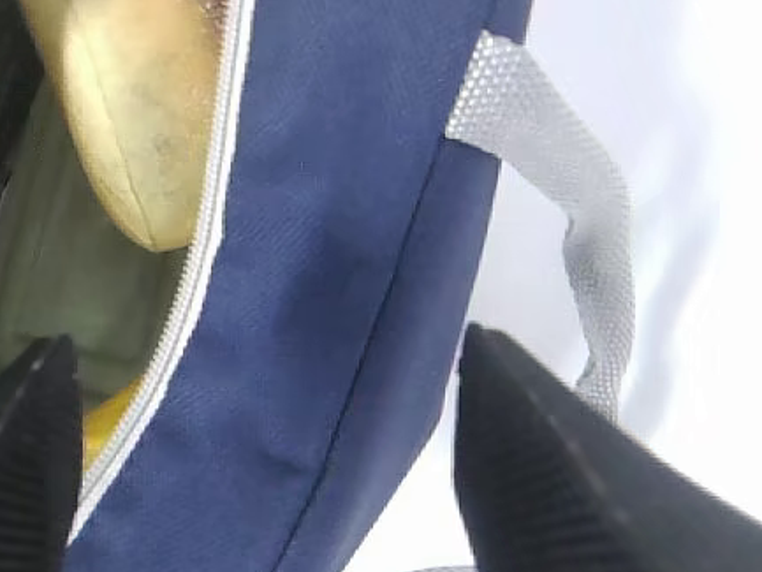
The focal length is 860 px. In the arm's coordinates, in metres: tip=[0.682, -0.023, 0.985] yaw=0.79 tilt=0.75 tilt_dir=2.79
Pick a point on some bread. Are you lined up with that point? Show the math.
Bread: at (136, 87)
Spot straight below the gripper: (348, 402)
Error right in the picture ≈ -0.055 m
Error up in the picture ≈ 0.079 m
Picture right, in the arm's axes = (cos(yaw), sin(yaw)) = (cos(0.79), sin(0.79)) = (0.704, 0.710)
Picture up, in the arm's axes = (-sin(yaw), cos(yaw)) = (-0.710, 0.704)
Move = error right × picture right + error up × picture up = -0.055 × (0.704, 0.710) + 0.079 × (-0.710, 0.704) = (-0.095, 0.017) m
New position = tip + move = (0.682, -0.023) + (-0.095, 0.017) = (0.587, -0.006) m
Distance to move = √((-0.095)² + 0.017²) = 0.097 m
Lined up (within 0.02 m)? 0.097 ≥ 0.02, so no
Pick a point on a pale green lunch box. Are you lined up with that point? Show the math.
Pale green lunch box: at (67, 264)
Spot straight below the gripper: (348, 402)
Error right in the picture ≈ -0.121 m
Error up in the picture ≈ 0.051 m
Picture right, in the arm's axes = (cos(yaw), sin(yaw)) = (cos(0.79), sin(0.79)) = (0.704, 0.710)
Picture up, in the arm's axes = (-sin(yaw), cos(yaw)) = (-0.710, 0.704)
Move = error right × picture right + error up × picture up = -0.121 × (0.704, 0.710) + 0.051 × (-0.710, 0.704) = (-0.121, -0.050) m
New position = tip + move = (0.682, -0.023) + (-0.121, -0.050) = (0.561, -0.073) m
Distance to move = √((-0.121)² + (-0.050)²) = 0.131 m
Lined up (within 0.02 m)? 0.131 ≥ 0.02, so no
